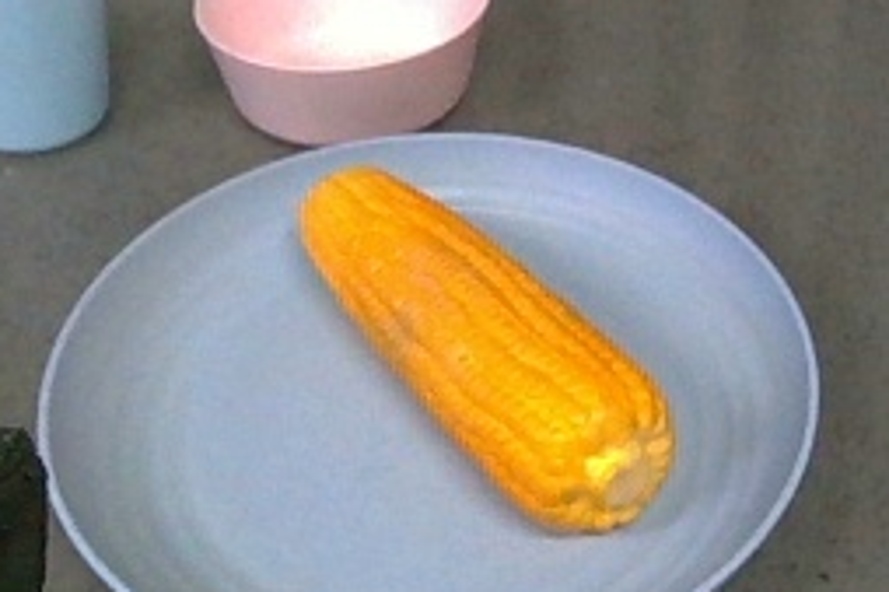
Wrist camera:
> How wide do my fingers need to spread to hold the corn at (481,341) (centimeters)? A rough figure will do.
5
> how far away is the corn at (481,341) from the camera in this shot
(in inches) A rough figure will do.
15
